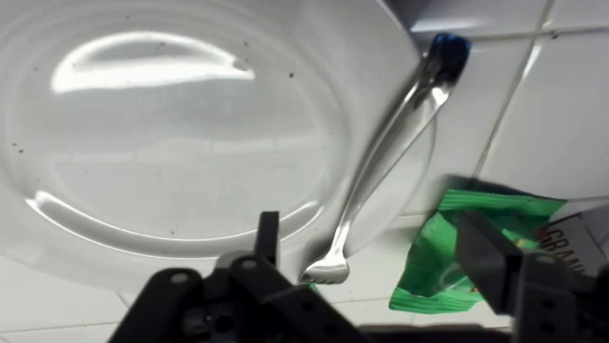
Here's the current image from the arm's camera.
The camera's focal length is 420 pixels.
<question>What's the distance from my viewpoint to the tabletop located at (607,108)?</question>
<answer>0.196 metres</answer>
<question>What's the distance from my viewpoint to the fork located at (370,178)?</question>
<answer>0.190 metres</answer>
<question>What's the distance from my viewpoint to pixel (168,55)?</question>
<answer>0.149 metres</answer>
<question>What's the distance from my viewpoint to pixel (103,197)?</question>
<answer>0.198 metres</answer>
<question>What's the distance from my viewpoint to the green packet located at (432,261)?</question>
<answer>0.244 metres</answer>
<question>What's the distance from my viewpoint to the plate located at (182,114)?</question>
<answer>0.169 metres</answer>
